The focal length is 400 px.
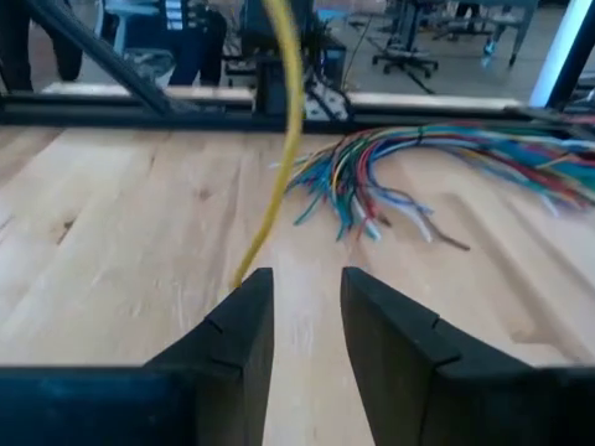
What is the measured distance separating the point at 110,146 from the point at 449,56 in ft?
14.096

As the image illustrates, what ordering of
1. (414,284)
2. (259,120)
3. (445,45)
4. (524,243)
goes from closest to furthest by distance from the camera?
1. (414,284)
2. (524,243)
3. (259,120)
4. (445,45)

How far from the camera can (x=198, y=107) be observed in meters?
0.481

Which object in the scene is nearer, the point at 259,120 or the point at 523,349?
the point at 523,349

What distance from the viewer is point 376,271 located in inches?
11.32

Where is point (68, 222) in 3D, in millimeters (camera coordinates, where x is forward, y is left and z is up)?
(307, 181, 1)

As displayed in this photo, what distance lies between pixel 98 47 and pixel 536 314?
0.471 m

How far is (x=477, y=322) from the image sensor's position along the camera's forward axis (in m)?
0.255

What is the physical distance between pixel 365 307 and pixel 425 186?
33.6 centimetres

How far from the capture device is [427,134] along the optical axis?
0.469 meters

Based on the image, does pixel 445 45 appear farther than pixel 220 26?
Yes

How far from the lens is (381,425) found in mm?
80

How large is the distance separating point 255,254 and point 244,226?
1.60 inches

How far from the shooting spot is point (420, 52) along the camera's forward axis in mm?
3821

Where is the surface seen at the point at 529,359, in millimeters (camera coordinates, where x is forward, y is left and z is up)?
(235, -130, -77)

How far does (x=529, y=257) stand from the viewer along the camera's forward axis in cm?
31.5

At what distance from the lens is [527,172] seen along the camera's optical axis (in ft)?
1.393

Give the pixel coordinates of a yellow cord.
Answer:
(290, 139)
